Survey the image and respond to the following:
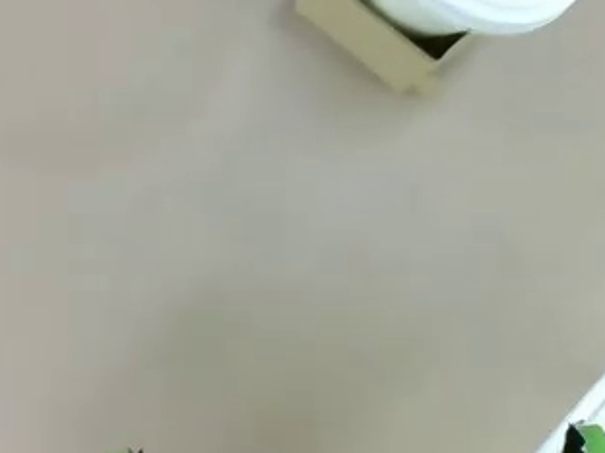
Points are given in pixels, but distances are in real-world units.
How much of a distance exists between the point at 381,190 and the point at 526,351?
0.459ft

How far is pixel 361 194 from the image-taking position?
41.6 centimetres

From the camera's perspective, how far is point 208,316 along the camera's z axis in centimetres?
41.0

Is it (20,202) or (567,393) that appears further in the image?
(567,393)

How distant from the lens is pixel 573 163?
16.87 inches

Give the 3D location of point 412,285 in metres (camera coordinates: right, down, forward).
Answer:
(0.066, 0.035, 0.421)

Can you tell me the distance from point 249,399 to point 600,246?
246 mm

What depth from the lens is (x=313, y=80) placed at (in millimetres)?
411

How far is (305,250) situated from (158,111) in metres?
0.120

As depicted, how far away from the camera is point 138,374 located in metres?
0.407

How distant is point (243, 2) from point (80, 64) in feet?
0.338

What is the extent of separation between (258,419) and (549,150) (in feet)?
0.813

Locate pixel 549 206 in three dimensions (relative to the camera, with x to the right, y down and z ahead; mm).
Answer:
(156, -15, 428)

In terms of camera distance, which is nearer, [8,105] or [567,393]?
[8,105]

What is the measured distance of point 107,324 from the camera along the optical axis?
405mm

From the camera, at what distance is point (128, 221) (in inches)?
15.92

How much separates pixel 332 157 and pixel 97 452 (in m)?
0.230

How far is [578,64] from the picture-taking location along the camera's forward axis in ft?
1.399

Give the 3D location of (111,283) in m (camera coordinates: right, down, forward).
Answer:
(-0.113, 0.033, 0.404)

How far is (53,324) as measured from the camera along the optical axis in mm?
402
